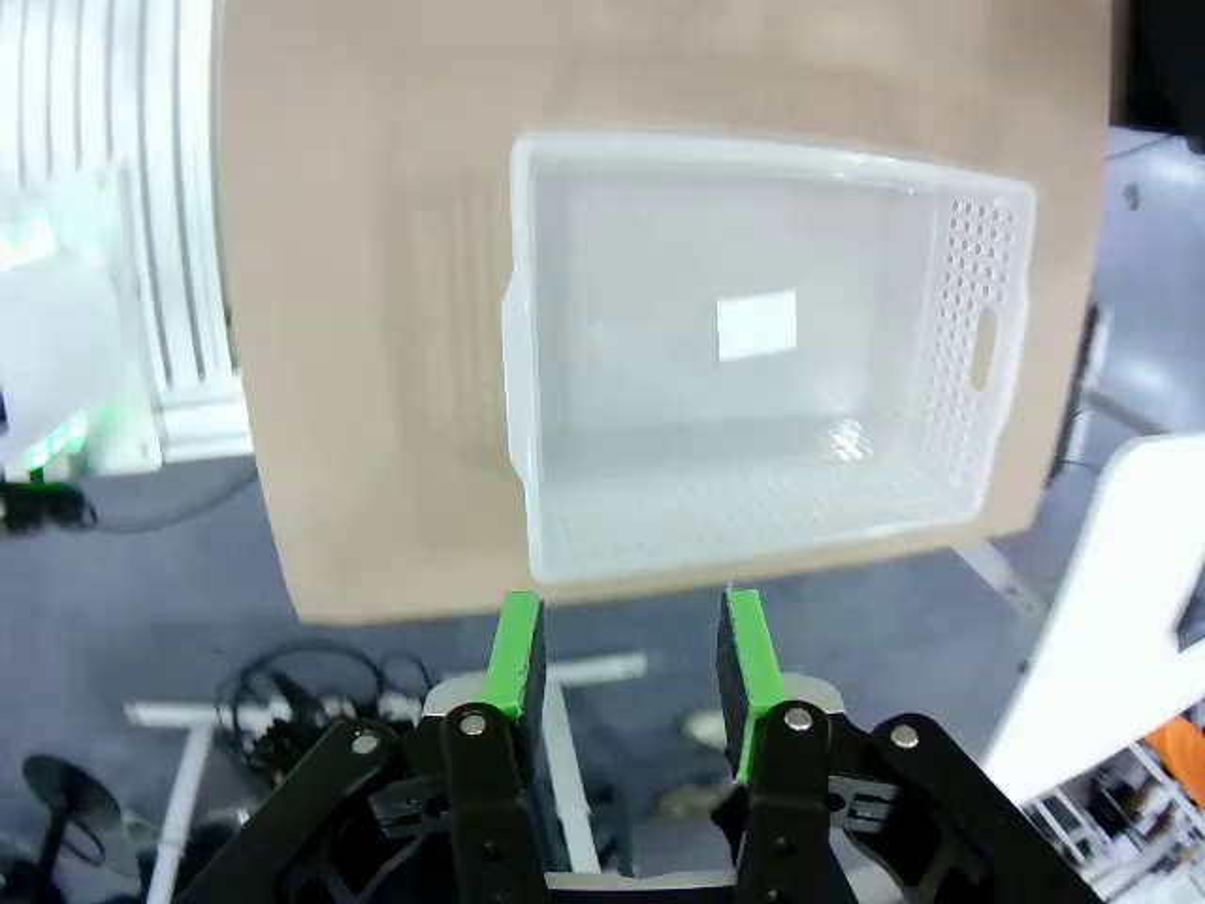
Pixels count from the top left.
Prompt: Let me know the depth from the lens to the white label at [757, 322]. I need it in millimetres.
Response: 389

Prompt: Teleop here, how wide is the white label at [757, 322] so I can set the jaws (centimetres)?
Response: 3.6

